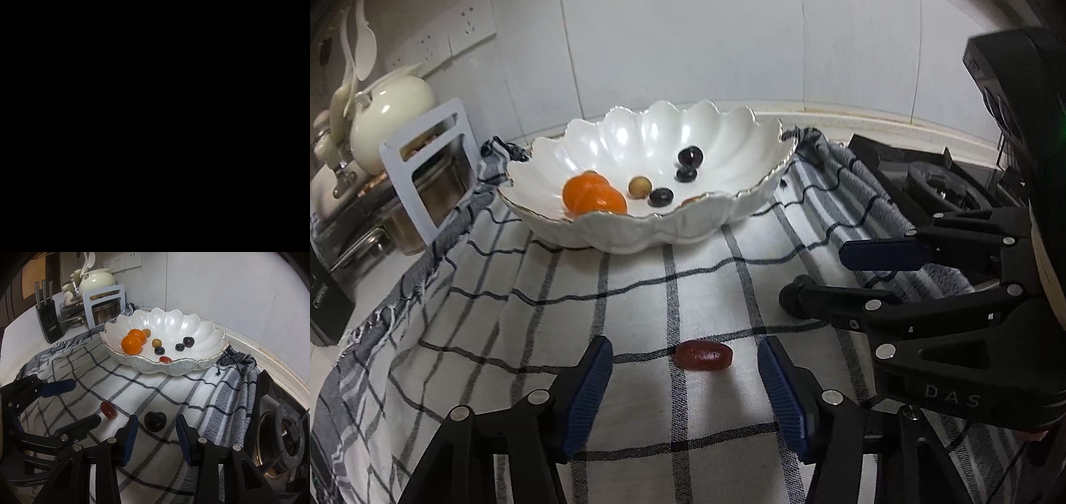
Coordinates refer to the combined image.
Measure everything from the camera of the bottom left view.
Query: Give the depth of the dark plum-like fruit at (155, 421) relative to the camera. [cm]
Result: ~14.4 cm
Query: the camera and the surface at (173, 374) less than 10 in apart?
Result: Yes
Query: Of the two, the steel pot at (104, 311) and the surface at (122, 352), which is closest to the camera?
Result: The surface at (122, 352)
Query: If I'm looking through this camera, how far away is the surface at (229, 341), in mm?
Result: ~187 mm
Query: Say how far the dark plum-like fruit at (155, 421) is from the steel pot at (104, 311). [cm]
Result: ~44.5 cm
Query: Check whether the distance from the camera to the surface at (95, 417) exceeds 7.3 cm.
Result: Yes
